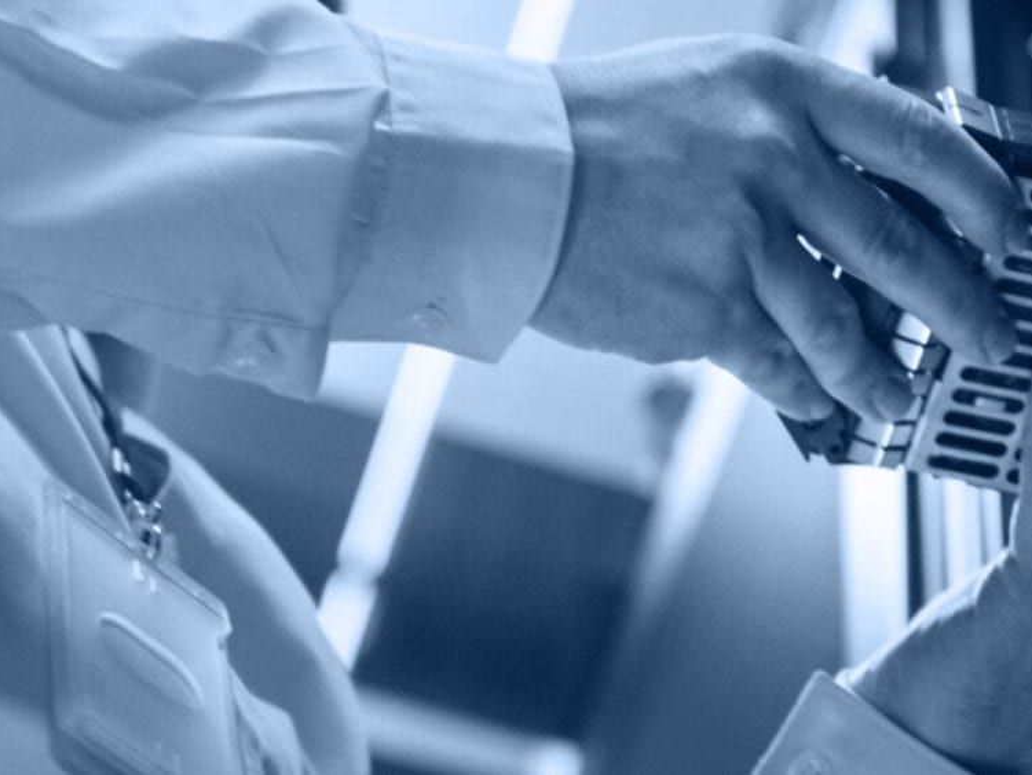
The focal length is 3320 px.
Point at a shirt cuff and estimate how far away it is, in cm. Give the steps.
Position in the image: (458, 198)
Edge pixels: (436, 344), (483, 52)
Span in the image = sqrt((483 - 436)**2 + (344 - 52)**2) = 296 px
True span ~ 10.5 cm
Distance = focal length * true span / span in the image = 3320 * 10.5 / 296 = 117.8 cm
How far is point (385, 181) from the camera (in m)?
1.170
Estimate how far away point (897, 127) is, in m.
1.163
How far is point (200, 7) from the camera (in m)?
1.157
